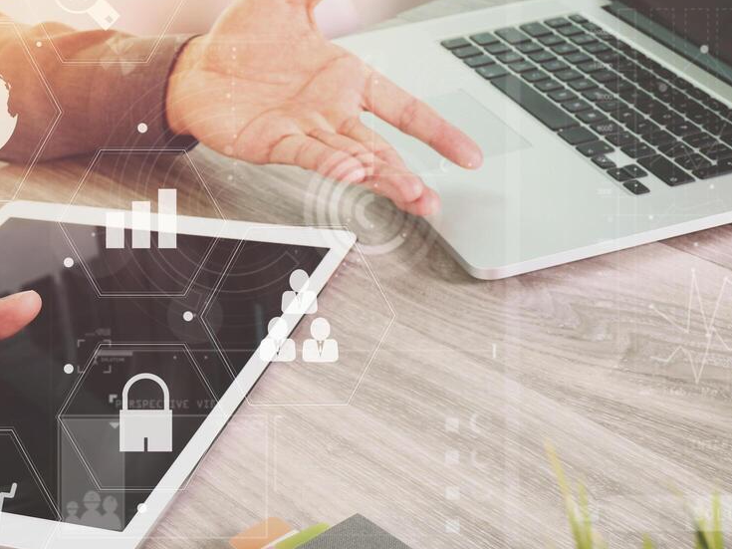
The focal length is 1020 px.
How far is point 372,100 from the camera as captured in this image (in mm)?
562

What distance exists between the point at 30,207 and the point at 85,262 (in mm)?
53

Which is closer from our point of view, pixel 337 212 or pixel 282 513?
pixel 282 513

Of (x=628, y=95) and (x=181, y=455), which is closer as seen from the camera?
(x=181, y=455)

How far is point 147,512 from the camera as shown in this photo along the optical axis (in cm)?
47

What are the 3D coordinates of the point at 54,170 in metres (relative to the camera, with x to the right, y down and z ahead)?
(-0.15, -0.05, 0.49)

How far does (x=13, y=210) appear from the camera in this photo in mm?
538

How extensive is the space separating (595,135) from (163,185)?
0.23 m

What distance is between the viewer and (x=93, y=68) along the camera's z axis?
1.72 ft

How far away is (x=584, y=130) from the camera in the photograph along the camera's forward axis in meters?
0.57

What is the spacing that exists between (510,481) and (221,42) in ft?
0.91

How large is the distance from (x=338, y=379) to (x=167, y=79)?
0.59 feet

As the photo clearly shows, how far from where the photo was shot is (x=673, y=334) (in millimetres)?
521

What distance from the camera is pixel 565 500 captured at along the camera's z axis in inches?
18.3

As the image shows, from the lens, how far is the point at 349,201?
1.94 feet

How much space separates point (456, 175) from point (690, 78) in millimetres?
132

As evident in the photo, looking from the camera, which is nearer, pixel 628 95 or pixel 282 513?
pixel 282 513

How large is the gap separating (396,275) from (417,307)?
0.09ft

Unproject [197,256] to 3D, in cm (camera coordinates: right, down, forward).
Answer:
(-9, -1, 51)

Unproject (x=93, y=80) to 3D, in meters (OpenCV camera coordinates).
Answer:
(-0.14, -0.10, 0.53)

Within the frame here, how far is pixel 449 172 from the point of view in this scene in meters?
0.57
